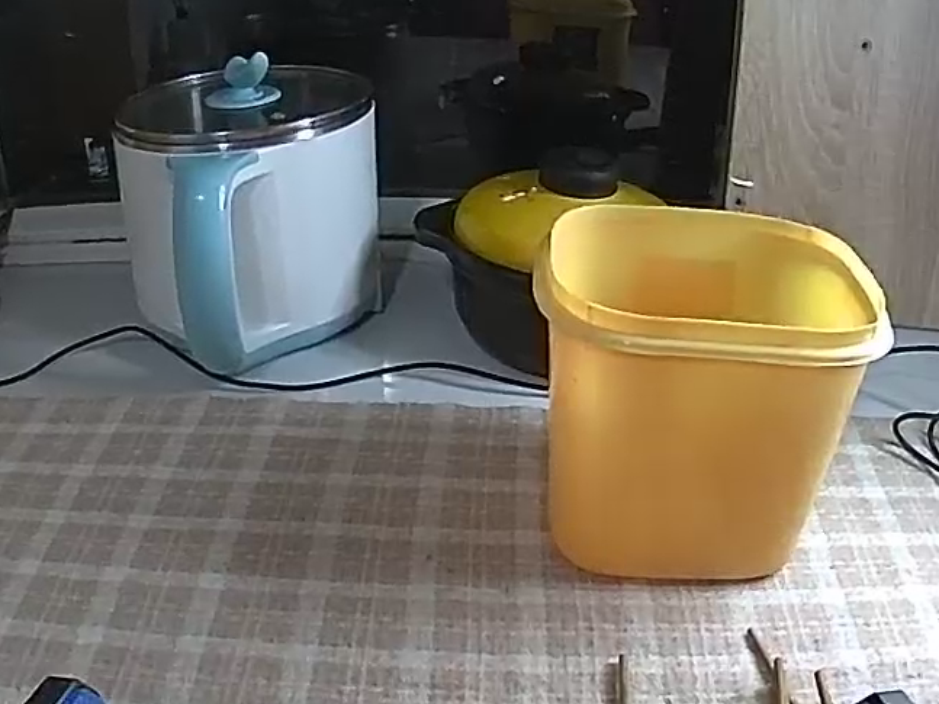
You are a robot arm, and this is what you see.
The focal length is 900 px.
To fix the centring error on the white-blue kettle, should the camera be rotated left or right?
Left.
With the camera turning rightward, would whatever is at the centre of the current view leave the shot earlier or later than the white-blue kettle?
Later.
